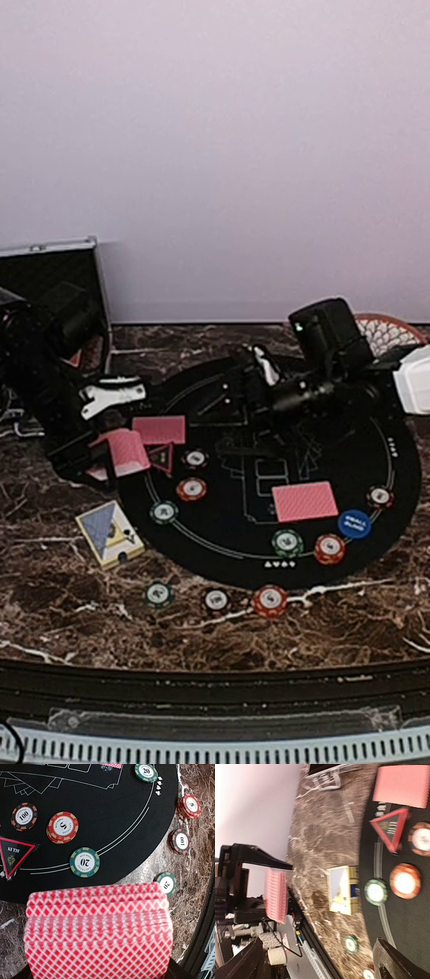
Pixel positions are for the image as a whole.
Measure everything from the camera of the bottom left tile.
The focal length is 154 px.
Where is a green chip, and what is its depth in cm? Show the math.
Location: (84, 861)
Edge pixels: (69, 862), (99, 862)
Size in the image = 99 - 69 = 30 px
True size ≈ 4.0 cm
Depth = focal length × true size / size in the image = 154 × 4.0 / 30 = 20.5 cm
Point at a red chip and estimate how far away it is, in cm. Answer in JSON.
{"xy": [63, 827], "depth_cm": 19.4}
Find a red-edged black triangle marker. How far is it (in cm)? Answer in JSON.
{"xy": [15, 855], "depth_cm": 18.7}
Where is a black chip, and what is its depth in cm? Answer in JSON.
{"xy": [23, 816], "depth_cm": 18.9}
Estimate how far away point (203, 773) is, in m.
0.23
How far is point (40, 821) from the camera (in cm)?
19.9
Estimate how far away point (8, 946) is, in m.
0.20
